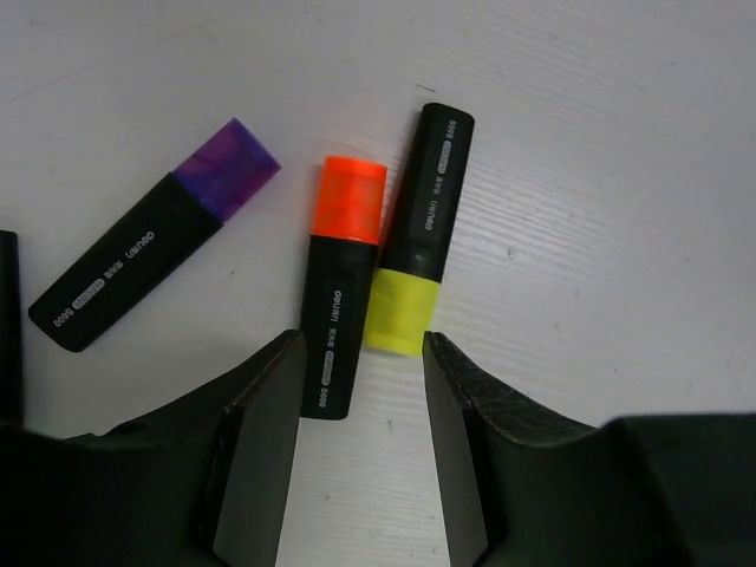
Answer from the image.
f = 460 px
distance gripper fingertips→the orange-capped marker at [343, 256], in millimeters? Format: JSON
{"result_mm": 44}
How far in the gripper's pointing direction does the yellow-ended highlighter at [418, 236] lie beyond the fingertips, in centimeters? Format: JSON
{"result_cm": 5.3}
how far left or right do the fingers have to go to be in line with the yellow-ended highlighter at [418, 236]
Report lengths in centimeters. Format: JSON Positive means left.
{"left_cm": -2.1}
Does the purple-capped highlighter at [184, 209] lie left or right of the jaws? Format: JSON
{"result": "left"}
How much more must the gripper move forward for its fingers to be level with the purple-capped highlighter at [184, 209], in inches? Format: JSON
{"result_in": 1.9}
